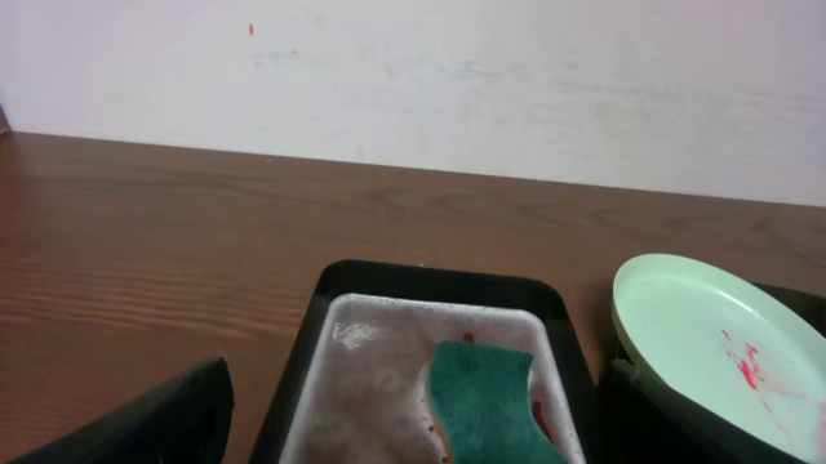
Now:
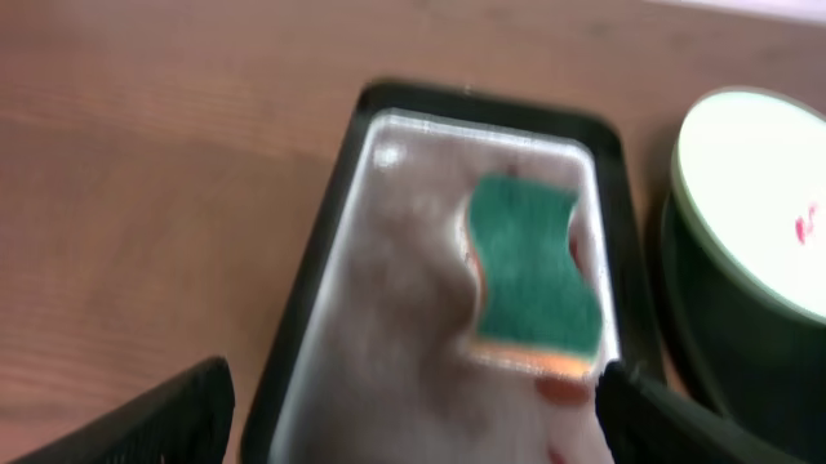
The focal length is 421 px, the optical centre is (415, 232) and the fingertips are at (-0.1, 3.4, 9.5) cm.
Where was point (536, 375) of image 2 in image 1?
out of view
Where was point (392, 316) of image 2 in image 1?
out of view
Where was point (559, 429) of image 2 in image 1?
out of view
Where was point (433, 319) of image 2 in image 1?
out of view
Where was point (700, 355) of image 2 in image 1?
out of view
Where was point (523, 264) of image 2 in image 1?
[487, 433]
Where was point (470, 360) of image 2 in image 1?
out of view
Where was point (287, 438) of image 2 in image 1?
out of view
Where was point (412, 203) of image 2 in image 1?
[372, 378]
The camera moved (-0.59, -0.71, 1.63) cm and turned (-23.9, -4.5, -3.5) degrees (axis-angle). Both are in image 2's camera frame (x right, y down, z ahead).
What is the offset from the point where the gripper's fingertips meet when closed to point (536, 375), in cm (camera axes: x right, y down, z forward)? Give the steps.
Same point in image 1: out of view, so can't triangulate
Depth ≈ 22.8 cm
Right of the camera = (x − centre x) × depth / focal length = (536 − 415) × 22.8 / 421 = 6.6 cm
Down from the camera = (y − centre y) × depth / focal length = (375 − 232) × 22.8 / 421 = 7.7 cm
From the fingertips = (right, down, depth) − fingertips = (6.6, 7.7, 22.8) − (-0.1, 3.4, 9.5) = (6.7, 4.3, 13.3) cm
Between the fingers? no
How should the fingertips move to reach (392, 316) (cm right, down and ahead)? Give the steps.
Same point in image 1: out of view, so can't triangulate
Depth ≈ 23.9 cm
Right of the camera = (x − centre x) × depth / focal length = (392 − 415) × 23.9 / 421 = -1.3 cm
Down from the camera = (y − centre y) × depth / focal length = (316 − 232) × 23.9 / 421 = 4.8 cm
From the fingertips = (right, down, depth) − fingertips = (-1.3, 4.8, 23.9) − (-0.1, 3.4, 9.5) = (-1.2, 1.4, 14.4) cm
Between the fingers? no
